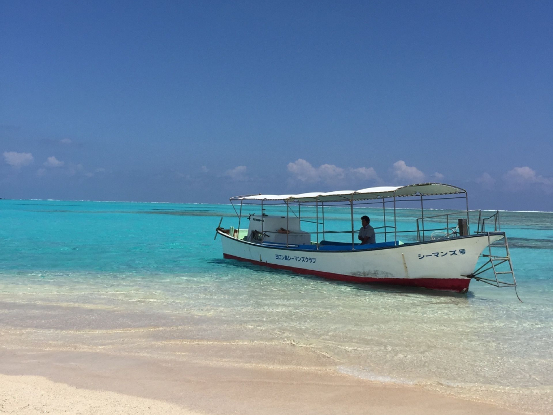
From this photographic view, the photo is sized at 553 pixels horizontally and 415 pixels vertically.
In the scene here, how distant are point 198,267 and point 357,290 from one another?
21.3ft

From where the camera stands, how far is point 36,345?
6.07 m

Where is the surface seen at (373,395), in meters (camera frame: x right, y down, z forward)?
(1.09, 2.11, 4.57)

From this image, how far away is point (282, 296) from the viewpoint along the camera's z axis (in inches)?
404

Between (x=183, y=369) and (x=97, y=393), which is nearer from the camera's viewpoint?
(x=97, y=393)

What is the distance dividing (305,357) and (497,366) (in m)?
2.67

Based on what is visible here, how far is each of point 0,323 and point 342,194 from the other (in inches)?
351

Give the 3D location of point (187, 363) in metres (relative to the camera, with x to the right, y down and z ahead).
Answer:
(-1.19, 2.08, 5.42)

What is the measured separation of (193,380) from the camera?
4812mm

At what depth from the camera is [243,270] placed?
47.6 ft

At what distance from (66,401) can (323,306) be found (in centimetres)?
602

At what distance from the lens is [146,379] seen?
4.82 metres

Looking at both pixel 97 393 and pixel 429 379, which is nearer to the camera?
pixel 97 393

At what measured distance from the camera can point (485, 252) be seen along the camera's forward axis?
25.1 m

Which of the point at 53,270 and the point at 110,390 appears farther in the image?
the point at 53,270

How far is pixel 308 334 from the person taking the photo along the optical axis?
23.0 feet

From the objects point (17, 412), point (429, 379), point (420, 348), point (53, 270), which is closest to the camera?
point (17, 412)

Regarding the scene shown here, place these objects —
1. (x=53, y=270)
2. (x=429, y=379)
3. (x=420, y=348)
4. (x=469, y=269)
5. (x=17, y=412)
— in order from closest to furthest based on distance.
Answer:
1. (x=17, y=412)
2. (x=429, y=379)
3. (x=420, y=348)
4. (x=469, y=269)
5. (x=53, y=270)

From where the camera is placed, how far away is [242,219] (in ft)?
215

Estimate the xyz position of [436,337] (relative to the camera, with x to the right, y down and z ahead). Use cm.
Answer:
(274, 223, 698)

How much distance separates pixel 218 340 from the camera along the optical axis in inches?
256

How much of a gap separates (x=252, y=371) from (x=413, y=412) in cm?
199

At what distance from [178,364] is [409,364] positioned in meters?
3.15
